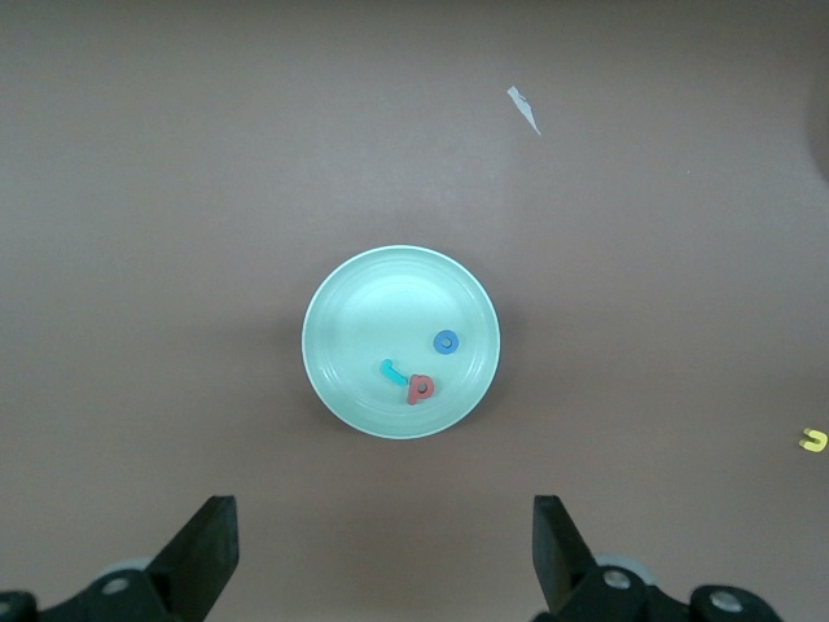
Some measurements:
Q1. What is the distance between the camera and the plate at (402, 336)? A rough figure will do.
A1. about 53 cm

